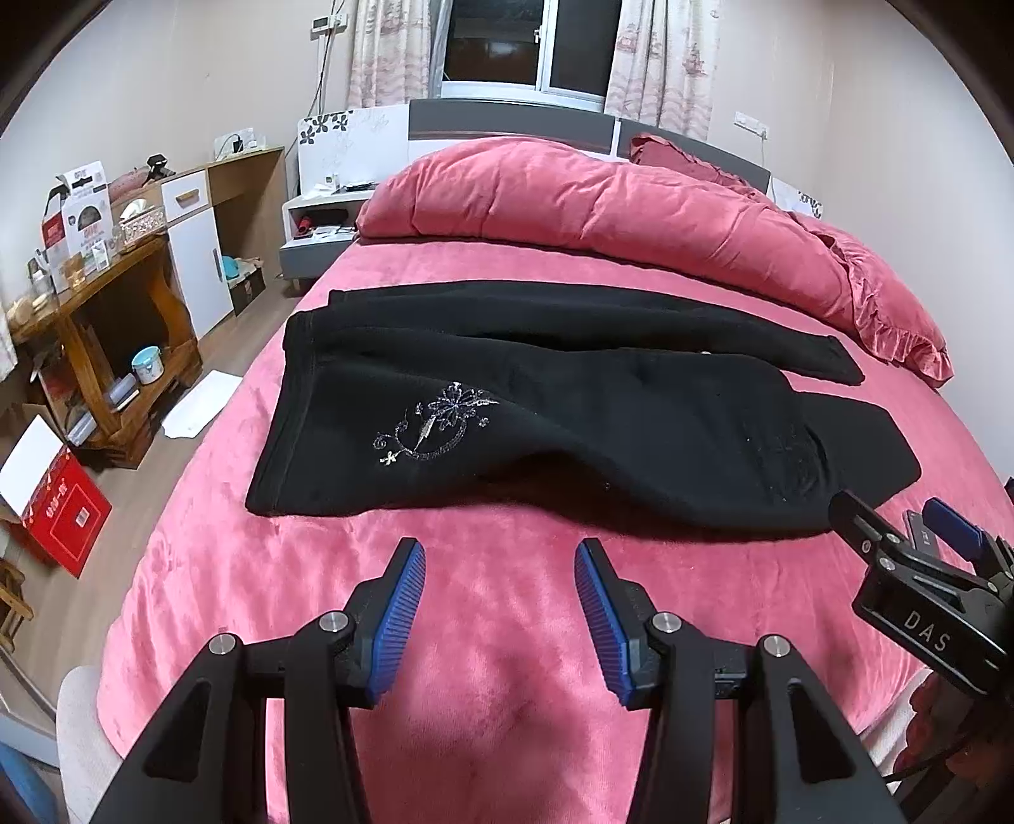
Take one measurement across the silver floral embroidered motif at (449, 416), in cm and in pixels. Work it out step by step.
True size ≈ 8.9 cm
Opposite edges: (380, 459), (487, 394)
Size in pixels = √((487 - 380)² + (459 - 394)²) = 125 px
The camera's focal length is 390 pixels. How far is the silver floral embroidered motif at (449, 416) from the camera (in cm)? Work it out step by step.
Depth = focal length × true size / size in pixels = 390 × 8.9 / 125 = 27.8 cm
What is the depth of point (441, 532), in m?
0.250
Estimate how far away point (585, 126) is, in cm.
132.7
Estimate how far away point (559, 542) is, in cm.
25.2
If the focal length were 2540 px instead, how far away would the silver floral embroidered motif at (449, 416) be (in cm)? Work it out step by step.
Depth = focal length × true size / size in pixels = 2540 × 8.9 / 125 = 180.8 cm
